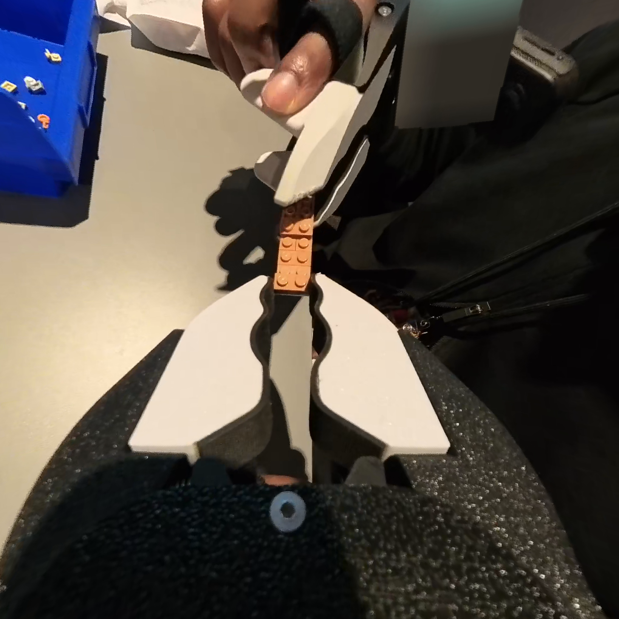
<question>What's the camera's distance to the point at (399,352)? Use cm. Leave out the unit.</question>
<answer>9</answer>
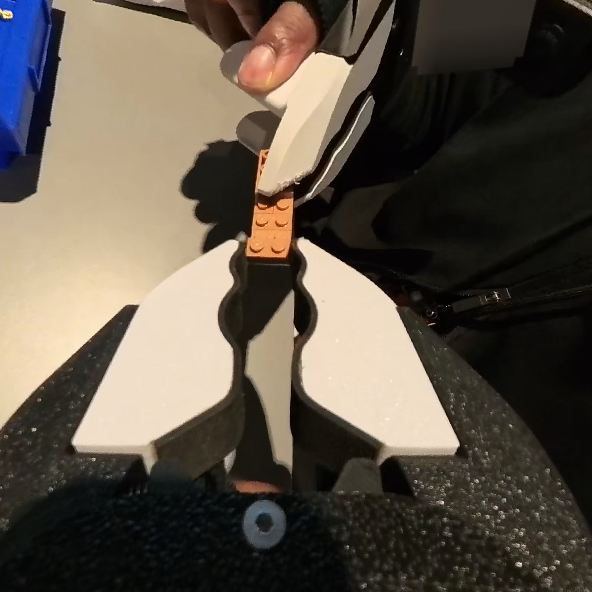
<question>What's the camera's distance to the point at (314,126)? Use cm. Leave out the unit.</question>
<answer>14</answer>
